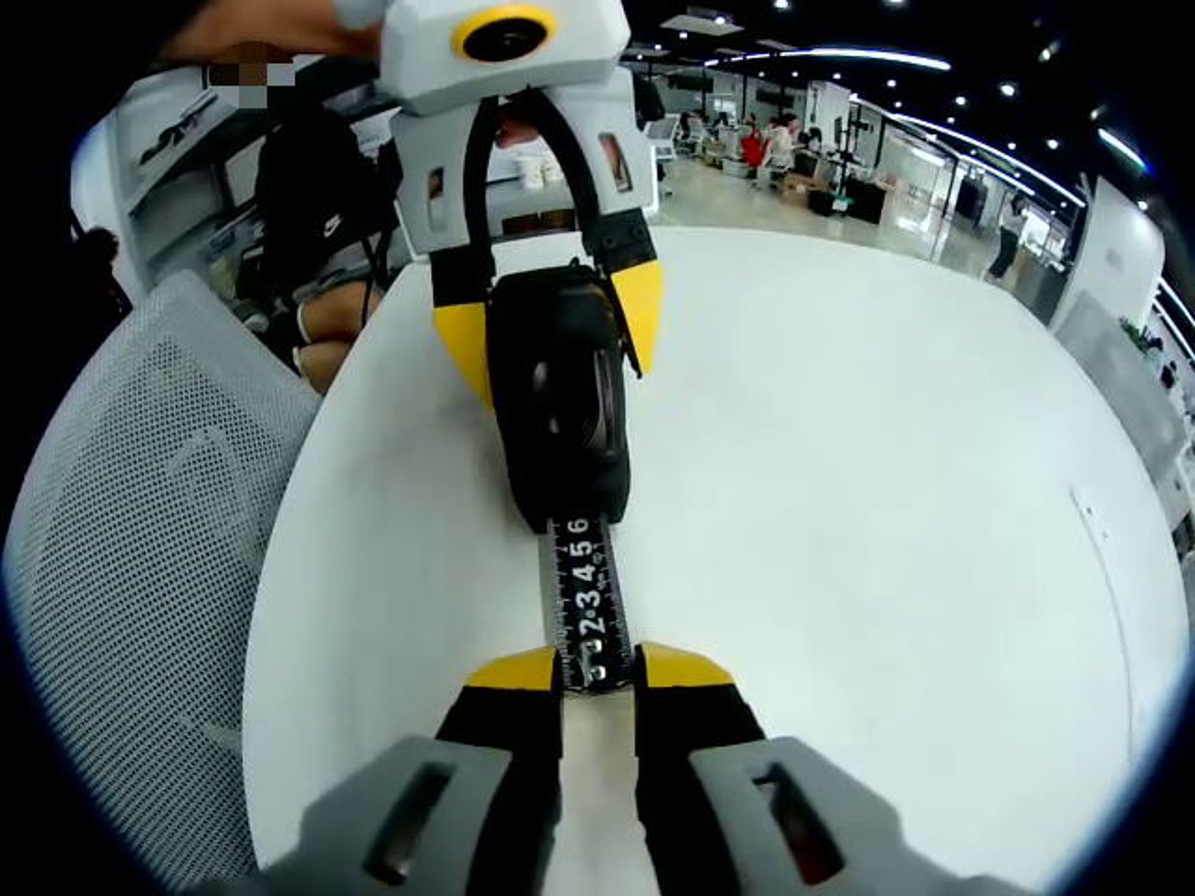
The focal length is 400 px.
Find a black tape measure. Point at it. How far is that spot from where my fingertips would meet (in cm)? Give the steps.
Where the fingertips would meet: pixel (616, 642), depth ~ 12.5 cm
Black tape measure: pixel (594, 644), depth ~ 11.5 cm
Forward = object depth - fingertip depth = 11.5 - 12.5 = -1.0 cm
Right of the fingertips ~ -0.7 cm
Down from the fingertips ~ -0.4 cm
Straight-line distance = sqrt(forward**2 + right**2 + down**2) = sqrt((-1.0)**2 + (-0.7)**2 + (-0.4)**2) = 1.3 cm
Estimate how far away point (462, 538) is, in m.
0.160
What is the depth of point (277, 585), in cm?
14.0
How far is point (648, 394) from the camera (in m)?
0.214
